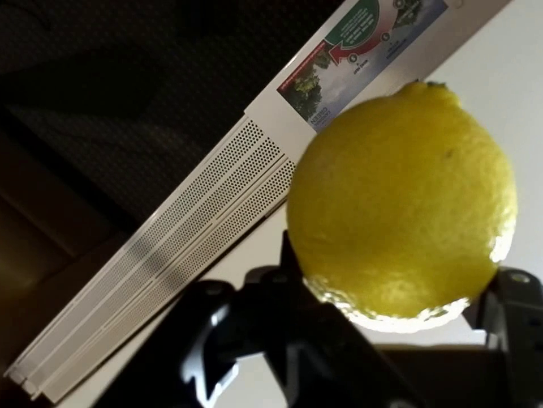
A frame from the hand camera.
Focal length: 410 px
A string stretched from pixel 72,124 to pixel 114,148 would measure 14.8 cm.
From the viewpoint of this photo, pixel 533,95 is 30.4 cm away.
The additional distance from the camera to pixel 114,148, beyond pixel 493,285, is 120.8 cm.
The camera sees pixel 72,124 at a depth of 133.7 cm.
